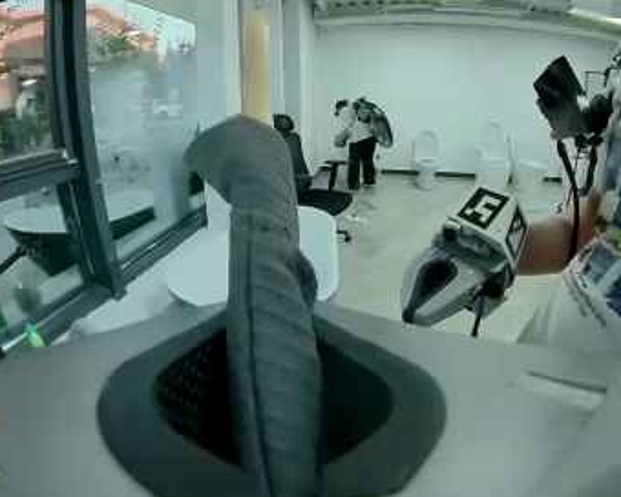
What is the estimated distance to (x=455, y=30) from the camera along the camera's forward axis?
3070 mm

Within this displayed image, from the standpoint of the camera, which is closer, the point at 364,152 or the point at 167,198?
the point at 167,198

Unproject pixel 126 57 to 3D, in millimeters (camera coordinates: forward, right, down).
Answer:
(887, -850, -844)

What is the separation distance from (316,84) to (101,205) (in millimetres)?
3804

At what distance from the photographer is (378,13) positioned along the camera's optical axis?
3034mm

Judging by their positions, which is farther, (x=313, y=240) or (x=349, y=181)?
(x=349, y=181)

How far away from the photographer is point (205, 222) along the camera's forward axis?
6.105 ft

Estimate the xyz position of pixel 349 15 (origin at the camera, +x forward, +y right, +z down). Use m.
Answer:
(3.114, 0.705, -3.345)

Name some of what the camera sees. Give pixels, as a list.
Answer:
- grey fabric (269,289)

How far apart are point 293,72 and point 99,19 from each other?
2.406m

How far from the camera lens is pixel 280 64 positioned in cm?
207.6

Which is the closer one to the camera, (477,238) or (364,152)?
(477,238)

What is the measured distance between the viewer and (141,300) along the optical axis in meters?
1.144

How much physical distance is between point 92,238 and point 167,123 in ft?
2.634

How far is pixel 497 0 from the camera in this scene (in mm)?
2545

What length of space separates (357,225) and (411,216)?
699 millimetres

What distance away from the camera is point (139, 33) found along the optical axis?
0.892 m

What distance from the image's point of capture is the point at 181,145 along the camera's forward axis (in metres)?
1.540
